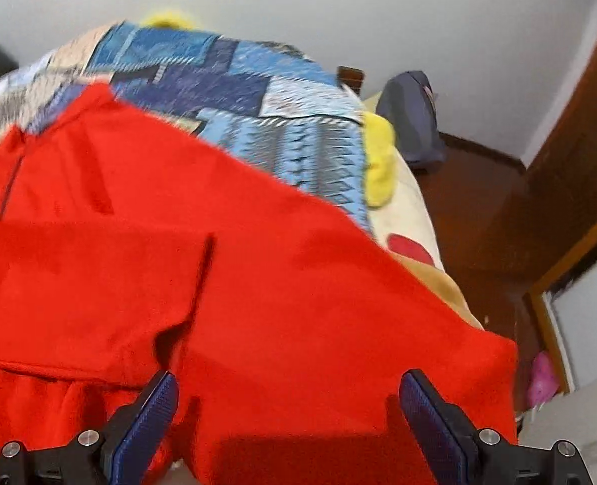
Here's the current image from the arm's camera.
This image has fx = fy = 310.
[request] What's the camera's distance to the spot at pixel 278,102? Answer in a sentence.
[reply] I'd say 0.373 m.
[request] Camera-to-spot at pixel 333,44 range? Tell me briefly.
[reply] About 1.192 m.
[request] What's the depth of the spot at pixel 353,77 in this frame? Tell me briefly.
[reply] Close to 0.724 m.
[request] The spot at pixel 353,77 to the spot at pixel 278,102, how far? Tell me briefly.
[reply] Around 0.467 m.
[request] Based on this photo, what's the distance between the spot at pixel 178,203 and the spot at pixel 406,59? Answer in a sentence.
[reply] I'd say 1.475 m.
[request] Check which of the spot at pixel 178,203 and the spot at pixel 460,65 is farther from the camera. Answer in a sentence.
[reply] I think the spot at pixel 460,65.
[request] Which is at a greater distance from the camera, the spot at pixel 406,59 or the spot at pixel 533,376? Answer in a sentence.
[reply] I think the spot at pixel 406,59.
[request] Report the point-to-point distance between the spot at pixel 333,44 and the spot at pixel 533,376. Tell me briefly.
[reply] Estimated: 1.540 m.
